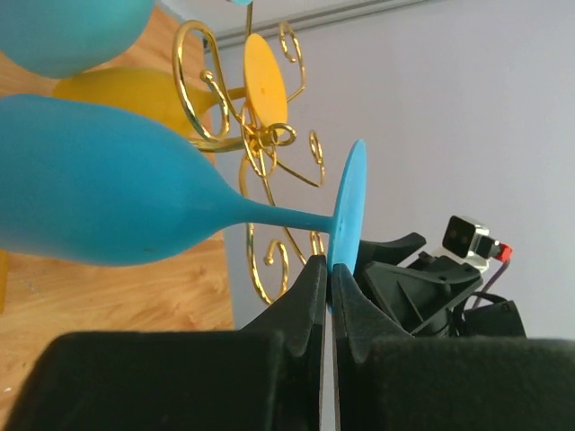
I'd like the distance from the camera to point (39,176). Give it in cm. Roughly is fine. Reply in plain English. Point (39,176) is at a depth of 16cm.
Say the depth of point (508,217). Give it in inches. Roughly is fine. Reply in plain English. From where the picture was taken, point (508,217) is about 29in away.
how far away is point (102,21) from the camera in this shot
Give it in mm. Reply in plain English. From the lens, point (102,21) is about 254mm away.
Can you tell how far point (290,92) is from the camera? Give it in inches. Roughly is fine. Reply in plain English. Point (290,92) sits 35in from the camera.
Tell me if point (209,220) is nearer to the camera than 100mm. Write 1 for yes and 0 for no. 0
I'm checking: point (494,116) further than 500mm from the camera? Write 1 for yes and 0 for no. 1
